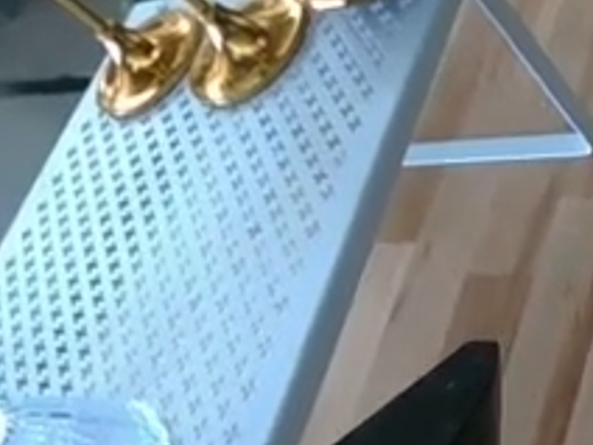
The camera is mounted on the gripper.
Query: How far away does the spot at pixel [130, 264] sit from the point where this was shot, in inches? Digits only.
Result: 16.4
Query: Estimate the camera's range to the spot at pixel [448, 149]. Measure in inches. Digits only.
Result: 22.0
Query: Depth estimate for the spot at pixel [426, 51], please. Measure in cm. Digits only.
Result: 37.0
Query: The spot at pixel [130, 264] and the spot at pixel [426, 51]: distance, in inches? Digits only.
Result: 6.1
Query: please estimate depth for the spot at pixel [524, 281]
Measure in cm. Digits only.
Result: 46.8
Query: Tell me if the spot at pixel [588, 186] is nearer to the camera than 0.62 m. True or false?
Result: true
